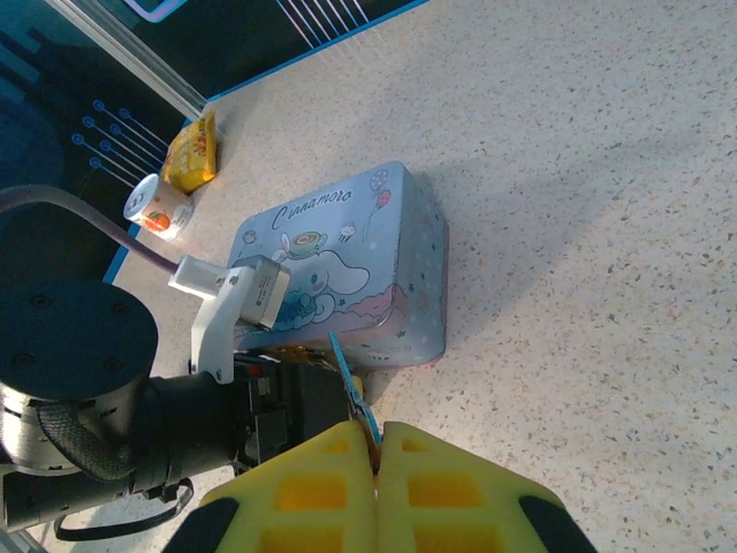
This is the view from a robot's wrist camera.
- Has the surface at (x=220, y=36) got more than 60 inches of space between it and the camera? Return a boolean.
- false
- Determine the distance from the surface at (x=220, y=36) to the surface at (x=67, y=173).
- 13.3 inches
- what is distance of the surface at (x=327, y=152) to the camera
- 20.4 inches
- What distance is the surface at (x=562, y=283) from the camera at?
- 11.3 inches
- Determine the distance from the surface at (x=562, y=283) to the surface at (x=327, y=152).
- 12.8 inches
- Depth reading at the surface at (x=494, y=336)?
- 11.7 inches
- What distance separates the surface at (x=67, y=173) from the camera?
- 28.7 inches
